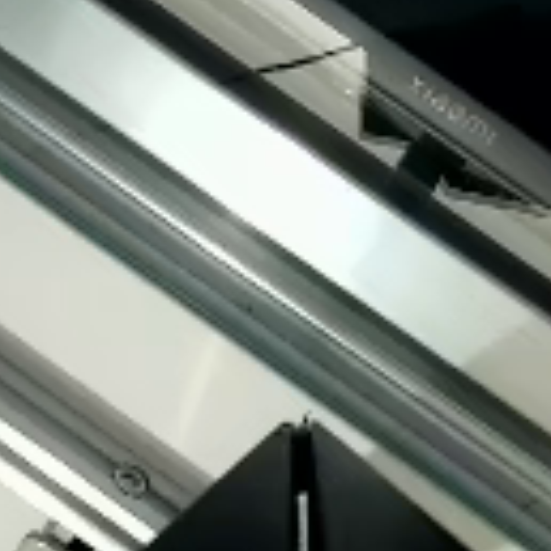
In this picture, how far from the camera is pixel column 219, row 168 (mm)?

234 millimeters

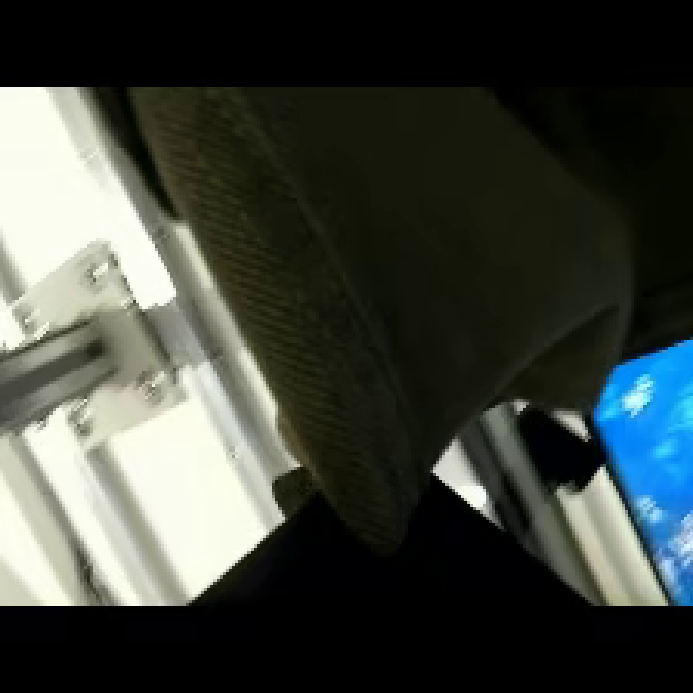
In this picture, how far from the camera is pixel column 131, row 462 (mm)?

465 millimeters

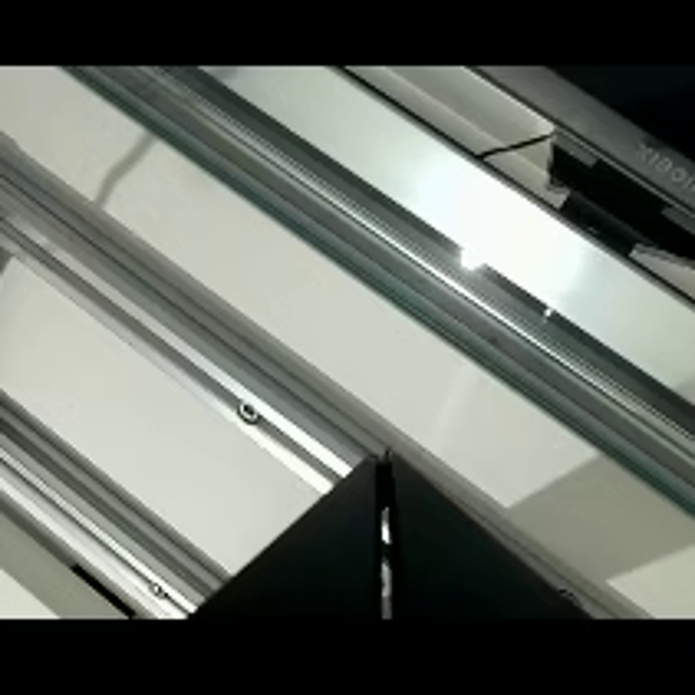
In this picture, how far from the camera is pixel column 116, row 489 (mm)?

336 millimeters

